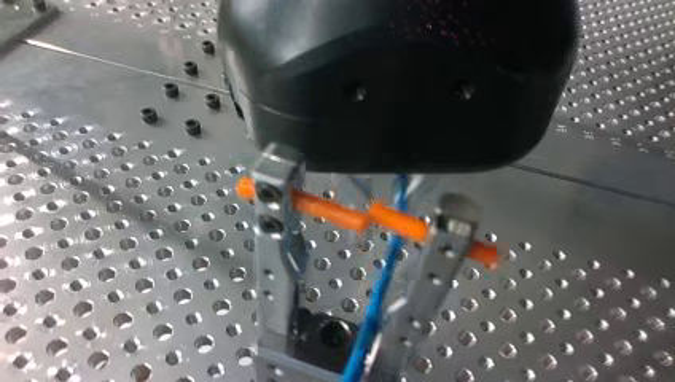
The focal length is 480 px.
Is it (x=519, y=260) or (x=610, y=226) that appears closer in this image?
(x=519, y=260)

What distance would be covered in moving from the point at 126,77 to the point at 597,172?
0.340m

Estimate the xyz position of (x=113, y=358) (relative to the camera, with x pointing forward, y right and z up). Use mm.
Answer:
(214, -101, -67)

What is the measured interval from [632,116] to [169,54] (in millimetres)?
367

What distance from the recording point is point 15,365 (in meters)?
0.207

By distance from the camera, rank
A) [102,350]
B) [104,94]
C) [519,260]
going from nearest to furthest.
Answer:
[102,350] → [519,260] → [104,94]

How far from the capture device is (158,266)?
247mm

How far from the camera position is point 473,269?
0.893 ft

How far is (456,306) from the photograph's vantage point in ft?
0.831

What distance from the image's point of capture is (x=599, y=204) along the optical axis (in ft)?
1.039

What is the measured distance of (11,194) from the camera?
0.268m

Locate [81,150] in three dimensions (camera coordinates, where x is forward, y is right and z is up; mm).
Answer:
(296, -159, 34)

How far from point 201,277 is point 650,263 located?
0.841 ft

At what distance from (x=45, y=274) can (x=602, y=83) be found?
1.412 ft

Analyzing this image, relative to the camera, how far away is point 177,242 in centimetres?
25.8

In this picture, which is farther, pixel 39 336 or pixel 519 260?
pixel 519 260

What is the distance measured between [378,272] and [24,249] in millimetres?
182

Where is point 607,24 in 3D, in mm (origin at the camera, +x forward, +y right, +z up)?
(490, 267, 183)

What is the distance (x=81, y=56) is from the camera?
1.185 feet

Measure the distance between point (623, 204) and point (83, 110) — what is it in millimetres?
360

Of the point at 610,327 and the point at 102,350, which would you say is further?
the point at 610,327

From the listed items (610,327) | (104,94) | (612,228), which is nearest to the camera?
(610,327)

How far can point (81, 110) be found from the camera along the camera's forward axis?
0.320m
